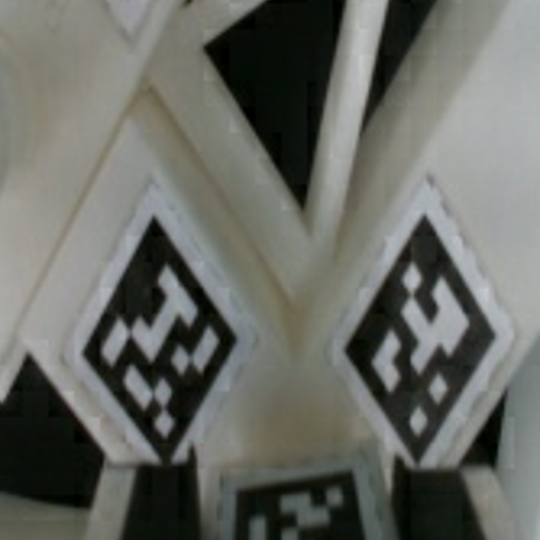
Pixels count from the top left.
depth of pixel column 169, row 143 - 8.0 centimetres
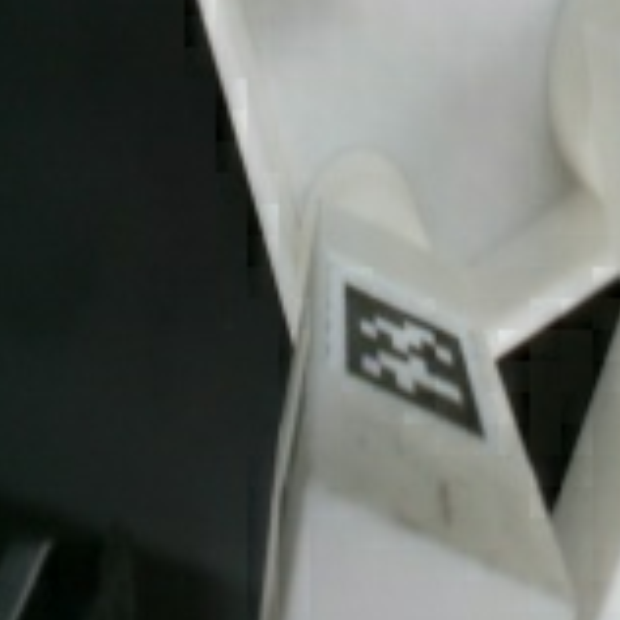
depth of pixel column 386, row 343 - 9.3 centimetres
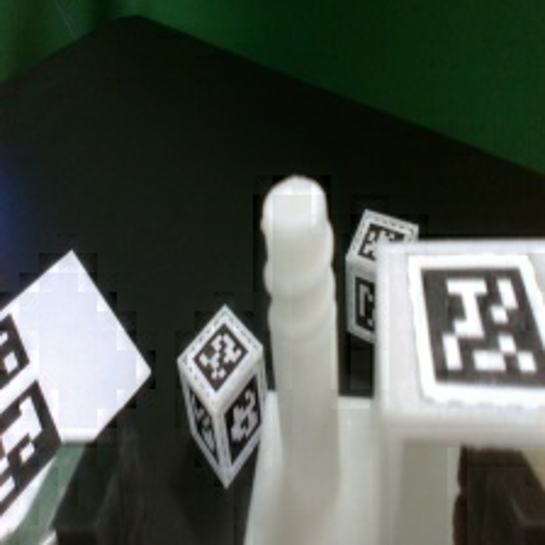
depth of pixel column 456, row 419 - 6.5 centimetres
